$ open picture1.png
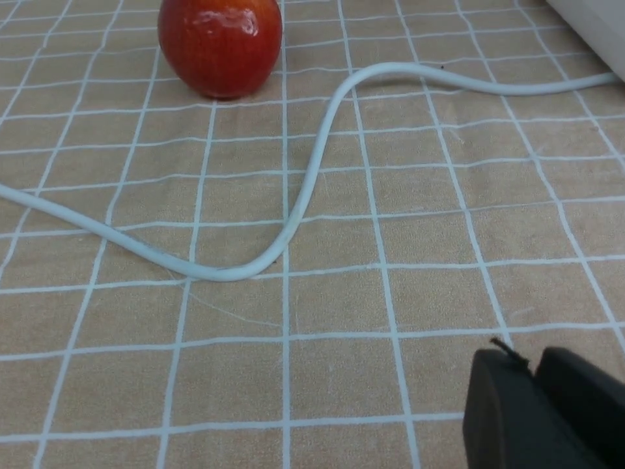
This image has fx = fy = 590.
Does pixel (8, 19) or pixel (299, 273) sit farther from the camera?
pixel (8, 19)
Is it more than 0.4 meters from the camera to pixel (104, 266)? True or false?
false
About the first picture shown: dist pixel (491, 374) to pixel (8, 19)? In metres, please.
0.497 meters
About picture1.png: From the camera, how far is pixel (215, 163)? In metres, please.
0.339 meters
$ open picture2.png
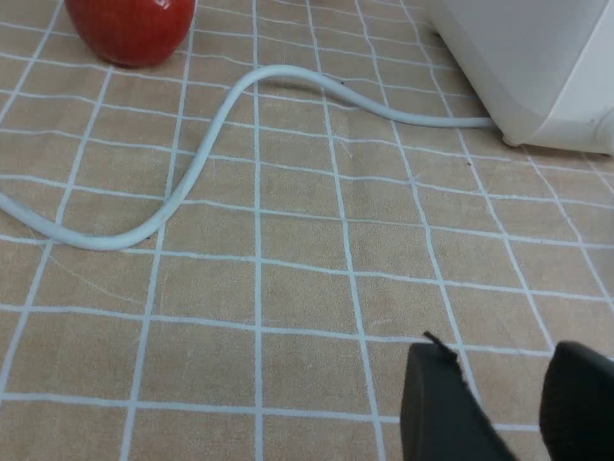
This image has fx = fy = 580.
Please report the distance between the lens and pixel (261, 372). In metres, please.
0.236 meters
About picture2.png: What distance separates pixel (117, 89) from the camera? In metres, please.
0.349 meters
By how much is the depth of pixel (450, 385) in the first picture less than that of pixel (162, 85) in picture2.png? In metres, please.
0.130 meters
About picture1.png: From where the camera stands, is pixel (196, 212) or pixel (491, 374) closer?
pixel (491, 374)
